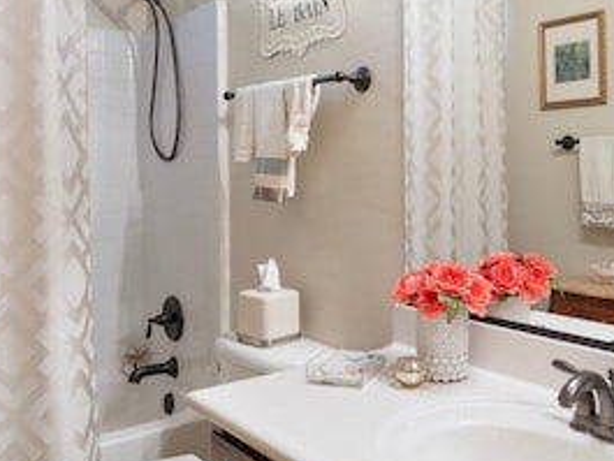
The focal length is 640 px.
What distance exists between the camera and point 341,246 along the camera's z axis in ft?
5.53

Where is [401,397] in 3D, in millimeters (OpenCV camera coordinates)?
(184, 307, 1210)

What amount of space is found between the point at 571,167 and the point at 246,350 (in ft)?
3.26

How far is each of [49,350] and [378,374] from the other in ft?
3.19

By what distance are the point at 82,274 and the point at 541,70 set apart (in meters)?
1.33

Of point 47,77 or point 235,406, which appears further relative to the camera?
point 47,77

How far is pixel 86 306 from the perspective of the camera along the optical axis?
6.15 ft

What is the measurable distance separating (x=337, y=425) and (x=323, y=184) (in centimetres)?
79

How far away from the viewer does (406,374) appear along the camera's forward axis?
1.26 meters

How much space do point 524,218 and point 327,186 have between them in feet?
1.98

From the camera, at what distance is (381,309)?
1.57 m

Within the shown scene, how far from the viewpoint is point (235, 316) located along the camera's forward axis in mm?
2140

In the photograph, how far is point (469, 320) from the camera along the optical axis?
1335 mm

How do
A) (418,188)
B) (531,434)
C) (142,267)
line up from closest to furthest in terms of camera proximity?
(531,434)
(418,188)
(142,267)

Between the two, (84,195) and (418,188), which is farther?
(84,195)

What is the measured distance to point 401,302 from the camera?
128 centimetres

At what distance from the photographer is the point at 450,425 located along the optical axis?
110cm

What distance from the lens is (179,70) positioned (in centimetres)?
235

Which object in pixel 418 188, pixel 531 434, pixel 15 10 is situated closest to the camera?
pixel 531 434

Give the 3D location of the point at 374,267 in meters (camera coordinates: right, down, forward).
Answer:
(0.17, 0.09, 1.58)

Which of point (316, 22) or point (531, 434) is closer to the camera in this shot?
point (531, 434)

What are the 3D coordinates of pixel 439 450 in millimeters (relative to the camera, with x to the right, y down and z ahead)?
(224, 358, 1066)

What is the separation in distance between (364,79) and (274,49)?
0.42 metres
